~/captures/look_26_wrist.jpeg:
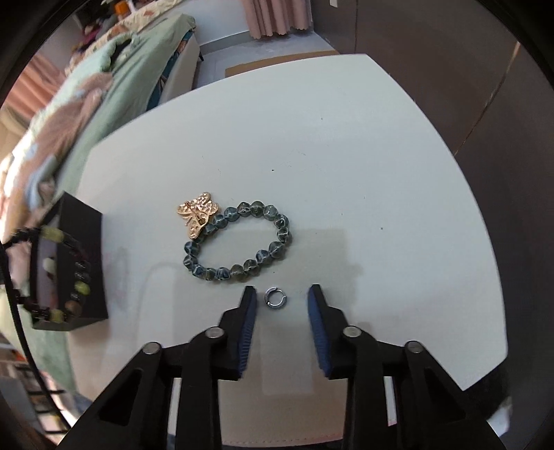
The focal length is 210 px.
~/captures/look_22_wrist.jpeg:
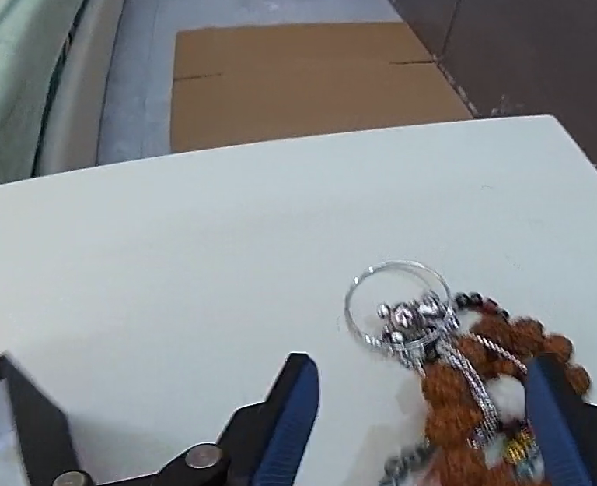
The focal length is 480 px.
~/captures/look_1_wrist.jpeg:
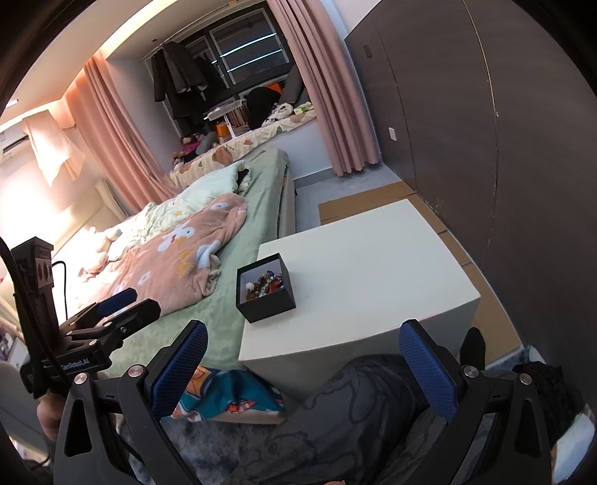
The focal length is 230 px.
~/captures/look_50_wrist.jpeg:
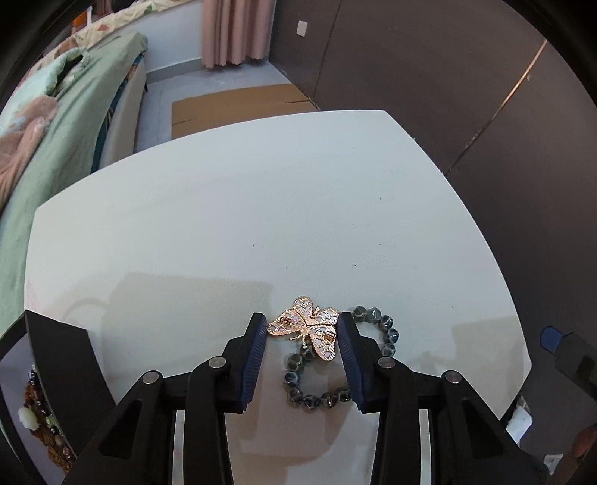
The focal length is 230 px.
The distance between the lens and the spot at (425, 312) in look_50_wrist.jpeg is 14.3 centimeters.
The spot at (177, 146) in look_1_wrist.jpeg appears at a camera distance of 223.4 centimeters.
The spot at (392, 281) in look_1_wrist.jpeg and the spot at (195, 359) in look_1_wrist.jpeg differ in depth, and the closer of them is the spot at (195, 359) in look_1_wrist.jpeg.
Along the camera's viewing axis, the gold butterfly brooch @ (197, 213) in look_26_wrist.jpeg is 15.2 centimeters out.
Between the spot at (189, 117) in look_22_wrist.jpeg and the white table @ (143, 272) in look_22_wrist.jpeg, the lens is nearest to the white table @ (143, 272) in look_22_wrist.jpeg.
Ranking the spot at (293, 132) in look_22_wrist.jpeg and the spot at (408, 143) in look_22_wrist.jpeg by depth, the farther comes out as the spot at (293, 132) in look_22_wrist.jpeg.
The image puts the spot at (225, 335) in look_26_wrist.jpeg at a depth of 7.5 centimeters.
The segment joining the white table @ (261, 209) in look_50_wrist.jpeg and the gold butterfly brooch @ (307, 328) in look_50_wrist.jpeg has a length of 8.4 centimeters.
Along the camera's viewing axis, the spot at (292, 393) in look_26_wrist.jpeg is 10.7 centimeters out.
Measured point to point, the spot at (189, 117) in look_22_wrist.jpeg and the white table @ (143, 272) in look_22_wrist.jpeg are 83.7 centimeters apart.
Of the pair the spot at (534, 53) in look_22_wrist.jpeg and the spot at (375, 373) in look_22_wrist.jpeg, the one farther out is the spot at (534, 53) in look_22_wrist.jpeg.
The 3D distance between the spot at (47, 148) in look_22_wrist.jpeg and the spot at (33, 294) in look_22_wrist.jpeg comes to 38.7 centimeters.
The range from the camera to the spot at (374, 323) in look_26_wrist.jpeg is 11.2 centimeters.
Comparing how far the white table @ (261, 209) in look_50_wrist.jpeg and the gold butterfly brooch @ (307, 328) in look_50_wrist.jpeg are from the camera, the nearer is the gold butterfly brooch.
